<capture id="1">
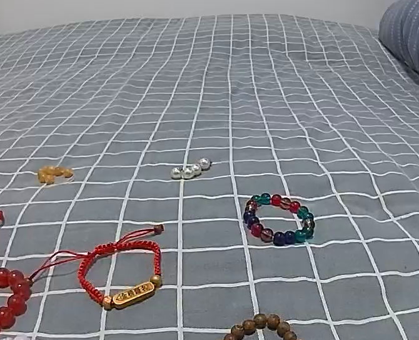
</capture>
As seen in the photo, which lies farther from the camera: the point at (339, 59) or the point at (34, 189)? The point at (339, 59).
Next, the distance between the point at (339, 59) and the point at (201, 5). ~50.2 cm.
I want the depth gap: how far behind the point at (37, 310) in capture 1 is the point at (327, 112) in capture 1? ~36.3 cm.
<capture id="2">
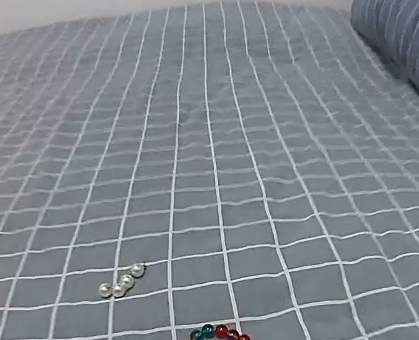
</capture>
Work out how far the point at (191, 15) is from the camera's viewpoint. ~97.4 cm.
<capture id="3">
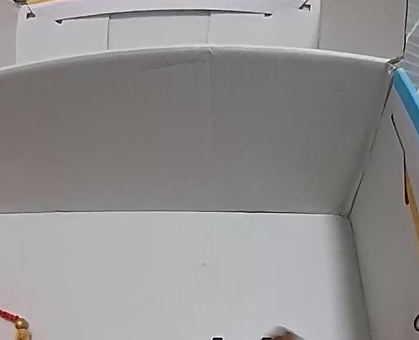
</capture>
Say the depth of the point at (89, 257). ~23.5 cm.
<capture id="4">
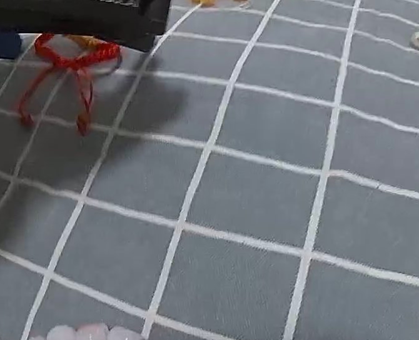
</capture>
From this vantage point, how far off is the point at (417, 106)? ~16.8 cm.
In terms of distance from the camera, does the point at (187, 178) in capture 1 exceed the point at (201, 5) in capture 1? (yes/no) No.
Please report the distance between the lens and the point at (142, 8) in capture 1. ~118.5 cm.
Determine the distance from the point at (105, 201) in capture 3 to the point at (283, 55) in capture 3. ~15.0 cm.
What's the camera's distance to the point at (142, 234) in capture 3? ~24.7 cm.
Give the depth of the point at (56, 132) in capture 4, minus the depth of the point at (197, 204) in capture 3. -6.8 cm.
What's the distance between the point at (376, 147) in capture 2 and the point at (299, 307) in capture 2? ~31.9 cm.
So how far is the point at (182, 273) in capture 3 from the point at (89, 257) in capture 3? ~6.3 cm.
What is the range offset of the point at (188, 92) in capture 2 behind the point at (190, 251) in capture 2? ~34.0 cm.
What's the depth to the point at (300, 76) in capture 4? ~18.2 cm.
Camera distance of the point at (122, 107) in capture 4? ~18.5 cm.
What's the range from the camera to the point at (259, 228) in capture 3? ~24.5 cm.
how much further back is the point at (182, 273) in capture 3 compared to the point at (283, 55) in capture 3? ~4.6 cm.
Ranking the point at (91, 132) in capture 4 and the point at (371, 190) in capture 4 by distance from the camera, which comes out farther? The point at (91, 132) in capture 4.
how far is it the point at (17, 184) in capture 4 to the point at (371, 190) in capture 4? ~15.9 cm.
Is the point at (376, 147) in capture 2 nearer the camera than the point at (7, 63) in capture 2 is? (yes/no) Yes.
